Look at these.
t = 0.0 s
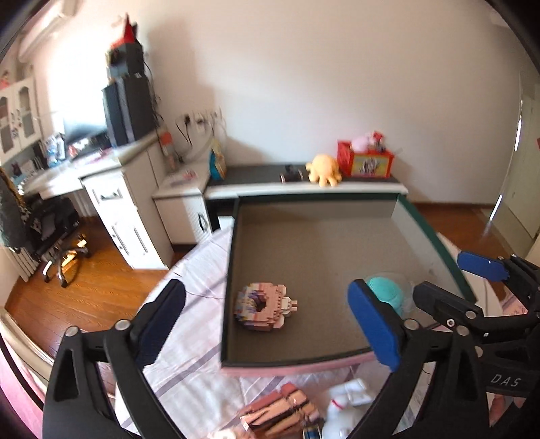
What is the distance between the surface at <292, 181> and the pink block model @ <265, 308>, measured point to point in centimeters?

94.6 centimetres

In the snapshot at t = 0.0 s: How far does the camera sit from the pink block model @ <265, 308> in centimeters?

19.0 centimetres

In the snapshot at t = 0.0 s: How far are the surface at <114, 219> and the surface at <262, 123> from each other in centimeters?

100.2 centimetres

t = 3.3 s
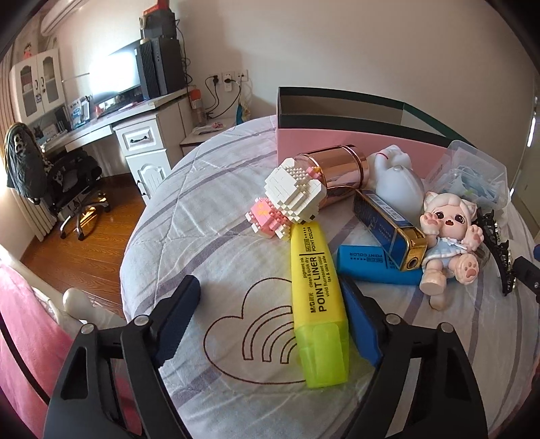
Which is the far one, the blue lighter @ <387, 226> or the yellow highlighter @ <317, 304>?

the blue lighter

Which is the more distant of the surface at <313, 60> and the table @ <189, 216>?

the surface at <313, 60>

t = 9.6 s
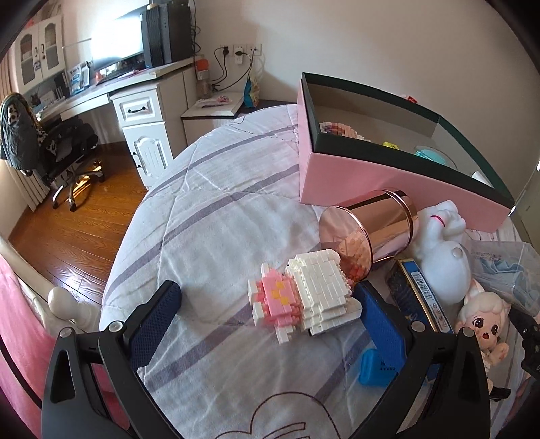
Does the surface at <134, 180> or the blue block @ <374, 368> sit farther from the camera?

the surface at <134, 180>

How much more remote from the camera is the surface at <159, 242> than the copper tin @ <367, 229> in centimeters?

3.2 centimetres

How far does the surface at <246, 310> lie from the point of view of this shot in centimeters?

10.0 centimetres

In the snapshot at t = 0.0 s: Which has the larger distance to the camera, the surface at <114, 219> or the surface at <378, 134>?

the surface at <378, 134>

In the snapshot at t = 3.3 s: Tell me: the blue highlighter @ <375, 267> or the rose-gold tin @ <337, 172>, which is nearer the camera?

the blue highlighter

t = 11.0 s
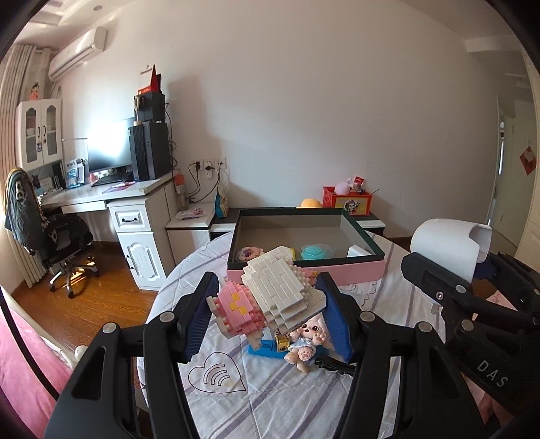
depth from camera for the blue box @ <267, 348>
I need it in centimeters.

22.4 centimetres

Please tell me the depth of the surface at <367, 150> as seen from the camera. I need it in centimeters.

142.1 centimetres

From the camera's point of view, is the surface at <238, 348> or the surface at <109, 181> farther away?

the surface at <109, 181>

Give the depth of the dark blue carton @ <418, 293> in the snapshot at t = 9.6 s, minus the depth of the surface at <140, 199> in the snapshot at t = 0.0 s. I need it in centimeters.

-80.3 centimetres

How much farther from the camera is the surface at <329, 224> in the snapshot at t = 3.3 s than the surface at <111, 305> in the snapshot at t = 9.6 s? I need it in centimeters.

4.8 centimetres

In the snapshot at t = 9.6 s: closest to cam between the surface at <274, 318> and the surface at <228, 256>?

the surface at <274, 318>

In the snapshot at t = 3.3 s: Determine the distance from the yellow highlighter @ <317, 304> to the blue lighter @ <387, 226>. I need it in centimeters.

6.5 centimetres

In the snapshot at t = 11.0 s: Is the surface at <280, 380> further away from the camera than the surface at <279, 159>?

no

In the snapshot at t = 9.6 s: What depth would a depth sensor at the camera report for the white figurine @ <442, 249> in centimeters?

8.9 centimetres

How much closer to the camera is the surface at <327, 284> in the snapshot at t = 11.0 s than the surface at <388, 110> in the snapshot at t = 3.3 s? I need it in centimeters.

23.3 centimetres

